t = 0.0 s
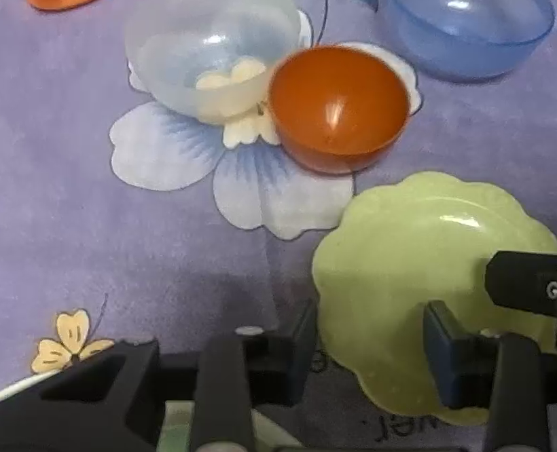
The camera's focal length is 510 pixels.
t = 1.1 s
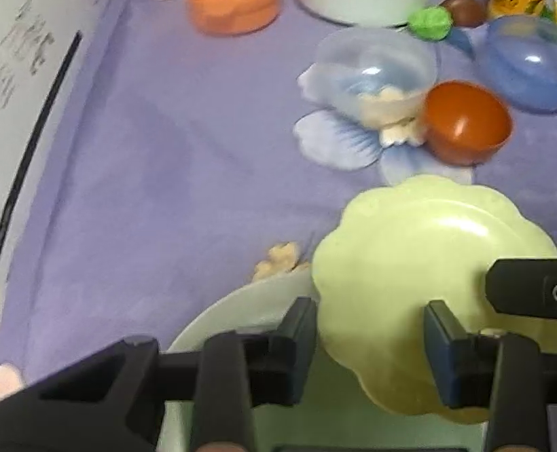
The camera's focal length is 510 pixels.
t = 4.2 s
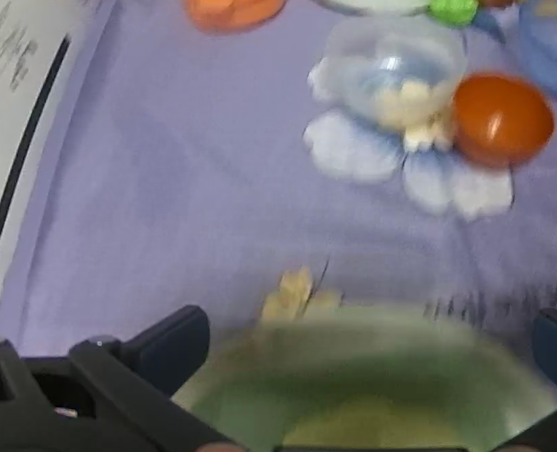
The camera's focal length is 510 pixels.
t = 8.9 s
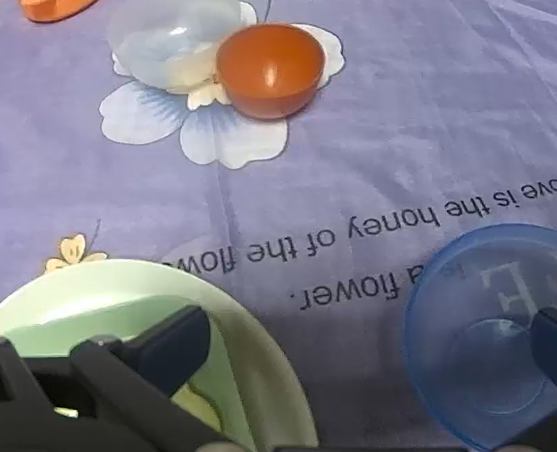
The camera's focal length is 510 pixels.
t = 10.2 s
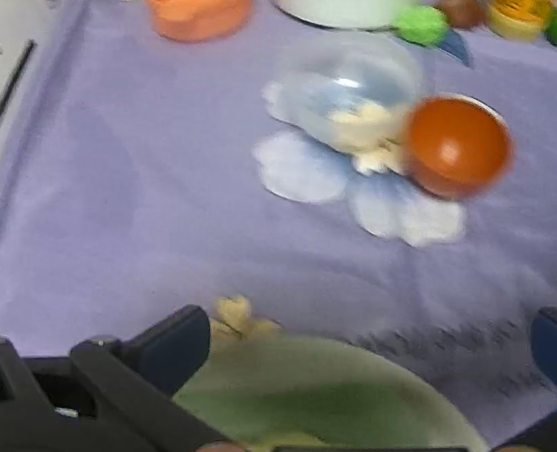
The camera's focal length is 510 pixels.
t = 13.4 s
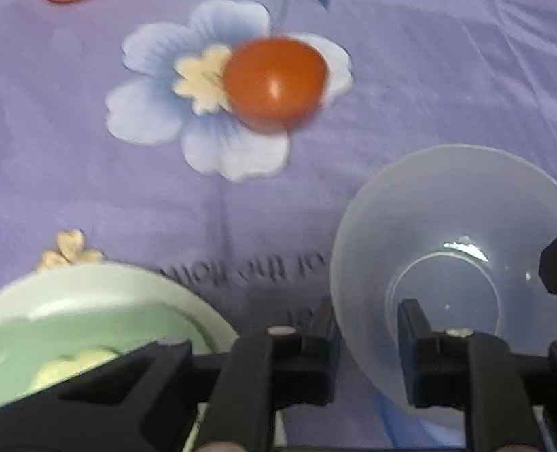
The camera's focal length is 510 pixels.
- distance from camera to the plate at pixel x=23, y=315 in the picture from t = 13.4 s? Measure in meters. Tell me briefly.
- Approximately 0.237 m.
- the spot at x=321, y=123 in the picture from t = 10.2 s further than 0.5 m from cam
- no
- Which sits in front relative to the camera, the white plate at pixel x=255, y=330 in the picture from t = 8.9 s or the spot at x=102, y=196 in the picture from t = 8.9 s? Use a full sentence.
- It's the white plate at pixel x=255, y=330 in the picture from t = 8.9 s.
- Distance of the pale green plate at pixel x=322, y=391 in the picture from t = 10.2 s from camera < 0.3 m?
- yes
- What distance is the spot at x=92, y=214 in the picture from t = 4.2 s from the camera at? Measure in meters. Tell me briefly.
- That's 0.292 m.
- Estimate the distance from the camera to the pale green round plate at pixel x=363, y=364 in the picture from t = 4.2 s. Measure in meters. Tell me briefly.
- Estimated at 0.214 m.
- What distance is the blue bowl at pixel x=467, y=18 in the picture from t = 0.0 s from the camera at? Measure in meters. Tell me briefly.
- It's 0.301 m away.
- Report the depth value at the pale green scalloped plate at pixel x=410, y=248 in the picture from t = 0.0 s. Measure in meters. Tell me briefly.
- Estimated at 0.169 m.
